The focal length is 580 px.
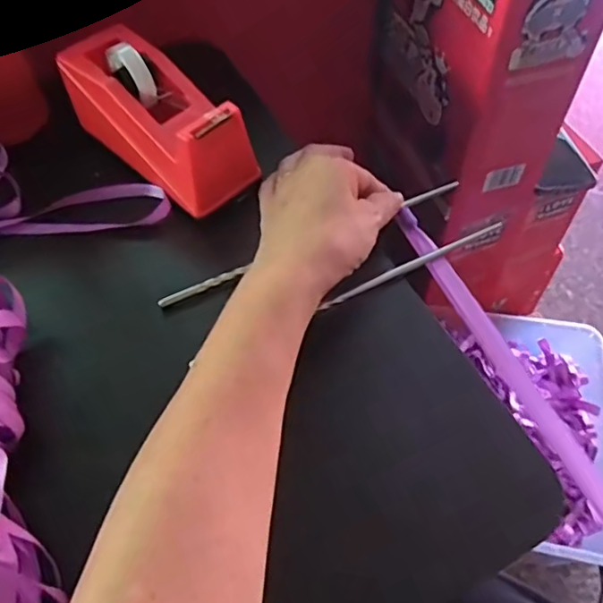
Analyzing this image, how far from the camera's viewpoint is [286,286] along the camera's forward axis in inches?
11.57

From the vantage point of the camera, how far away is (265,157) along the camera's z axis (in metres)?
0.568

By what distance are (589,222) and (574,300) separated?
26.4 centimetres

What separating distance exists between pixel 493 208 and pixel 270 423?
1.550ft

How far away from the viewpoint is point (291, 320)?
0.293 meters

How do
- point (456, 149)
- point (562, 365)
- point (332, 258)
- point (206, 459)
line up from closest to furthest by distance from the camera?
point (206, 459)
point (332, 258)
point (456, 149)
point (562, 365)

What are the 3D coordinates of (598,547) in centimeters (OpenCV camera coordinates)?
(32.9, 27.2, 64.3)

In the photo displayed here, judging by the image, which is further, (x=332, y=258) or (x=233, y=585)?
(x=332, y=258)

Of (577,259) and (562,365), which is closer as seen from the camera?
(562,365)

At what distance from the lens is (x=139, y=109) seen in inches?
15.37

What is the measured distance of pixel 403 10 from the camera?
1.992 feet

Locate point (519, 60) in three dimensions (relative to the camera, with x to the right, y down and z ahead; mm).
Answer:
(183, -203, 488)

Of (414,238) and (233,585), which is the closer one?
(233,585)

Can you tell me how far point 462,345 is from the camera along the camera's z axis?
76.0cm

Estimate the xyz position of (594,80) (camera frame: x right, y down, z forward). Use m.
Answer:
(0.898, -0.676, 1.779)

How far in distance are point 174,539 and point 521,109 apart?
1.592ft

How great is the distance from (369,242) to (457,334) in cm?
47.4

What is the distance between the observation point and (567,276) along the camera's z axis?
133.3cm

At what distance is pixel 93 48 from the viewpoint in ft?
1.358

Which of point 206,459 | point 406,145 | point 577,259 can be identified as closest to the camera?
point 206,459

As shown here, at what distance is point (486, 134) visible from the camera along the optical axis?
0.551m

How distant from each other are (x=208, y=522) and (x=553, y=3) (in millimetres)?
453

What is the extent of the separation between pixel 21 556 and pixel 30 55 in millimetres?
384
